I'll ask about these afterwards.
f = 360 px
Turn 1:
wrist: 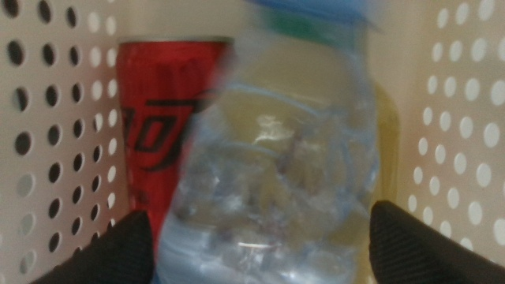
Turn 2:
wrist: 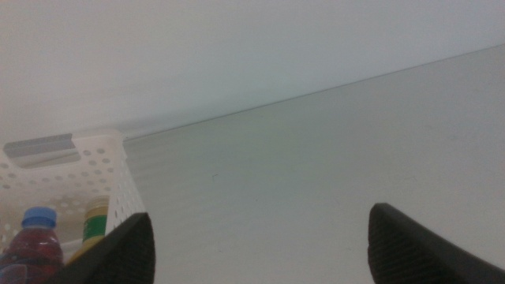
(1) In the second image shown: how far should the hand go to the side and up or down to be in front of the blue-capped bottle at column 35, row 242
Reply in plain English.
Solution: Roughly 219mm to the left and 149mm down.
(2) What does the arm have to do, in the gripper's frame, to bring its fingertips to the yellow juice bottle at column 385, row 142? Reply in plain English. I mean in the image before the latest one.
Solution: Head 70mm to the right, 1mm up and 85mm forward.
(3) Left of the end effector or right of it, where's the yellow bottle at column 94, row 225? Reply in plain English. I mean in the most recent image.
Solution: Left, as far as I can tell.
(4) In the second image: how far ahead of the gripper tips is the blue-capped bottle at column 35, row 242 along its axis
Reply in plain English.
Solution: 199mm in the pointing direction.
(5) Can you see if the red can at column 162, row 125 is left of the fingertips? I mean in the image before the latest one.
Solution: Yep.
